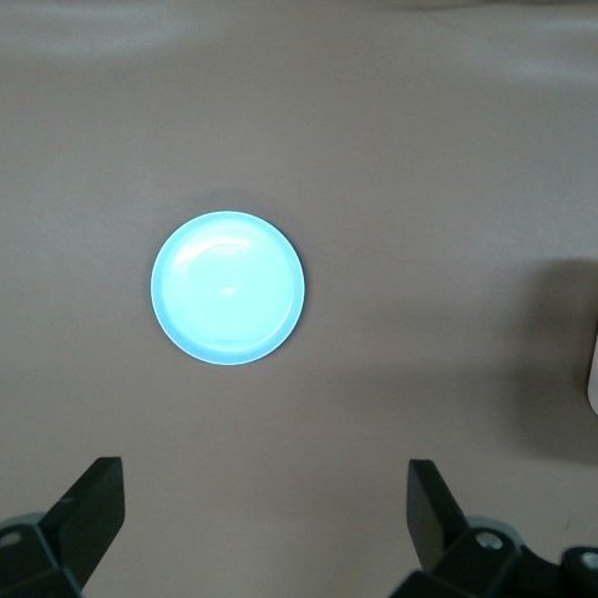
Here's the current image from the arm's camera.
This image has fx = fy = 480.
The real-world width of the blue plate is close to 18.5 cm.
